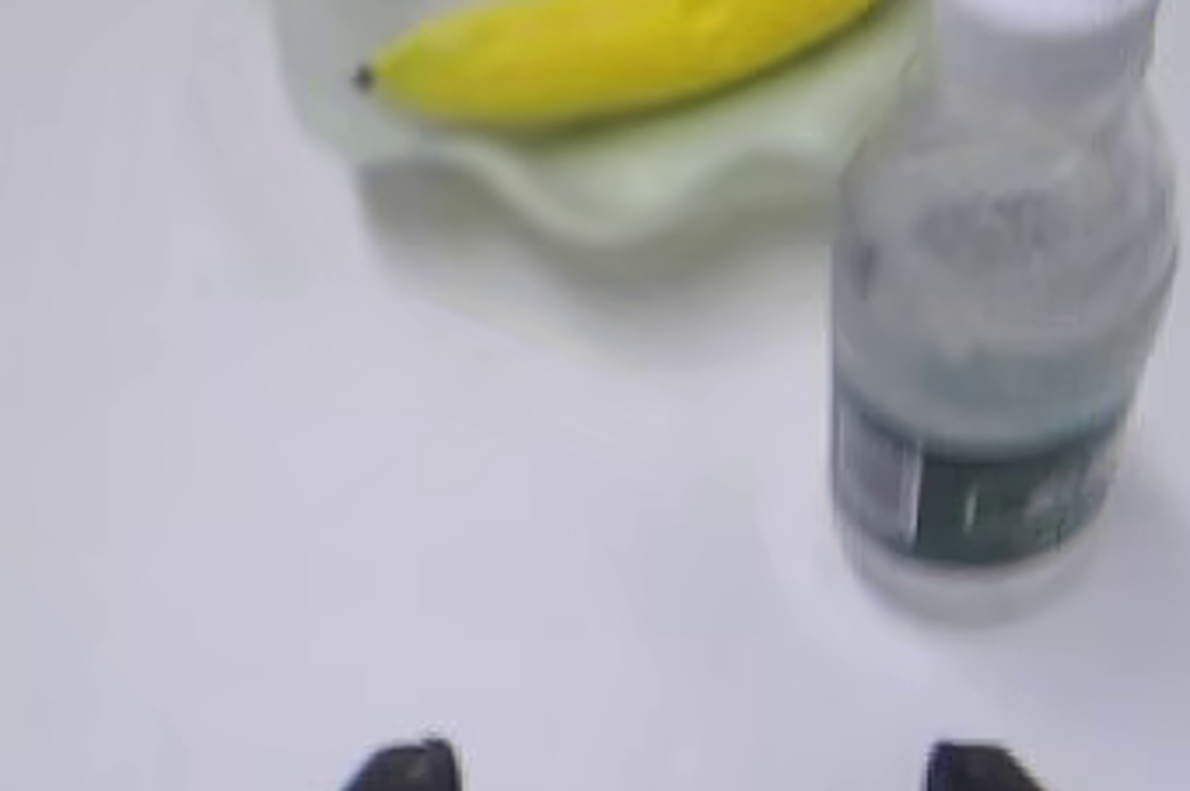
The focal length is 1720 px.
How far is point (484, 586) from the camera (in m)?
0.387
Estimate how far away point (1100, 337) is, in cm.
28.0
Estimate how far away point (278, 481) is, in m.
0.408
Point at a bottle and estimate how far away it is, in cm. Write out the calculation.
Location: (1006, 222)
Opposite edges: (838, 252), (1174, 252)
Size in the image = 1174 − 838 = 336 px
Physical size ≈ 5.5 cm
Depth = focal length × physical size ÷ size in the image = 1720 × 5.5 ÷ 336 = 28.2 cm
